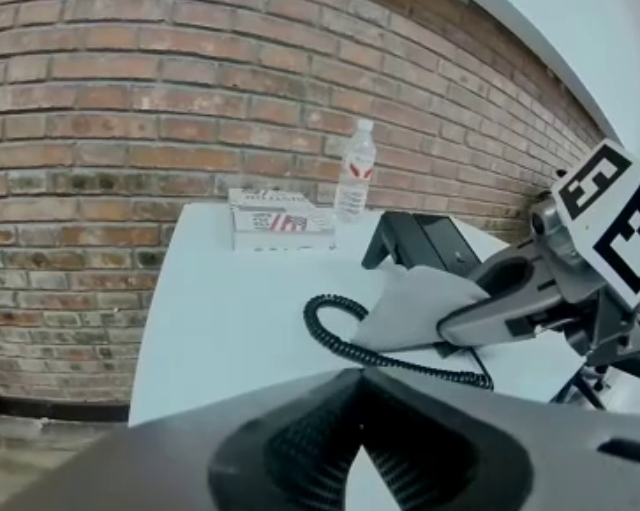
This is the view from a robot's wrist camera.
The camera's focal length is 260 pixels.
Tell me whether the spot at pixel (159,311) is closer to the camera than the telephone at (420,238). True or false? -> true
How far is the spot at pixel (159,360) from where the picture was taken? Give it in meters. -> 0.199m
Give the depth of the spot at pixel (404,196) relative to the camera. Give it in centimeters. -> 76.3cm
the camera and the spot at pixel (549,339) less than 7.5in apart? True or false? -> false
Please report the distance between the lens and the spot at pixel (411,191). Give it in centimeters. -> 76.4cm
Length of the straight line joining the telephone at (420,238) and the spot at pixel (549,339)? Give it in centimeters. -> 23.1cm
